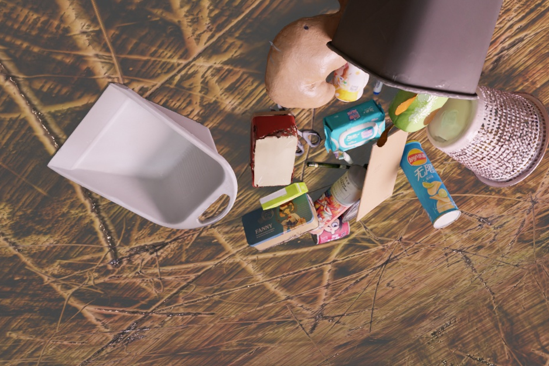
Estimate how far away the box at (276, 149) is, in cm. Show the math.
Opposite edges: (273, 111), (273, 186)
True size across the view ≈ 14.6 cm
Size in the image = 186 - 111 = 75 px
Focal length ≈ 540 px
Distance from the camera = focal length × true size / size in the image = 540 × 14.6 / 75 = 105.1 cm
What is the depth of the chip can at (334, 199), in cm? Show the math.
Opposite edges: (310, 232), (364, 178)
True size across the view ≈ 18.4 cm
Size in the image = √((364 - 310)² + (232 - 178)²) = 76 px
Distance from the camera = focal length × true size / size in the image = 540 × 18.4 / 76 = 130.7 cm
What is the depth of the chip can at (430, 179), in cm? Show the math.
Opposite edges: (405, 144), (451, 223)
True size across the view ≈ 21.4 cm
Size in the image = √((451 - 405)² + (223 - 144)²) = 91 px
Distance from the camera = focal length × true size / size in the image = 540 × 21.4 / 91 = 127.0 cm
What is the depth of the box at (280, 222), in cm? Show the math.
Opposite edges: (245, 234), (315, 210)
True size across the view ≈ 17.6 cm
Size in the image = √((315 - 245)² + (234 - 210)²) = 74 px
Distance from the camera = focal length × true size / size in the image = 540 × 17.6 / 74 = 128.4 cm
